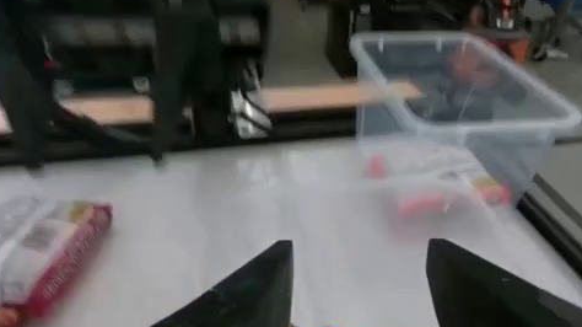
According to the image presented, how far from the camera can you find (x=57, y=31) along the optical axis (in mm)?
216

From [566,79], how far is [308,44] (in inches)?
80.13

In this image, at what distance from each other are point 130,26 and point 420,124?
0.798ft

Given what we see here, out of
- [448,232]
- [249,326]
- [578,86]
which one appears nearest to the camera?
[249,326]

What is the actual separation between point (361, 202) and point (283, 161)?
0.128 m

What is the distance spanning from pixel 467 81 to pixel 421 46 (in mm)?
83

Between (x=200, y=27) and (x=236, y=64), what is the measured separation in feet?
0.159

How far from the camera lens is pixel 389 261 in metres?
0.411

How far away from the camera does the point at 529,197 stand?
46.2 centimetres

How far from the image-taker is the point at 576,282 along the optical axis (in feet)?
1.259

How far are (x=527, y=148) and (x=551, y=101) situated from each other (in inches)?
2.58

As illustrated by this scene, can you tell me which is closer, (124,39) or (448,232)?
(124,39)

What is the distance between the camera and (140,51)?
0.228 m

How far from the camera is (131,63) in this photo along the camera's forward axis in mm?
232

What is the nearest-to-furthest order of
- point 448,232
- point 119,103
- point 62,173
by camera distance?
point 448,232 < point 62,173 < point 119,103

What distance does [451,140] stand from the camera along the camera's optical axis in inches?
13.71

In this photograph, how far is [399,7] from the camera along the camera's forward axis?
271.6cm

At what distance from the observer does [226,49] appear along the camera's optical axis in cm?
23.8

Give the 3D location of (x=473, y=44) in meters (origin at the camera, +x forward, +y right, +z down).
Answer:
(0.535, 0.251, -0.163)

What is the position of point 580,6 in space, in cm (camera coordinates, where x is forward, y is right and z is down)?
(307.2, 233.7, -126.8)

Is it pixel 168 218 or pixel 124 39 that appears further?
pixel 168 218

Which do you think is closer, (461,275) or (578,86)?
(461,275)

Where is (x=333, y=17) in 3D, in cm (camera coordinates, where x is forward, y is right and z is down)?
(289.5, 31.1, -104.4)
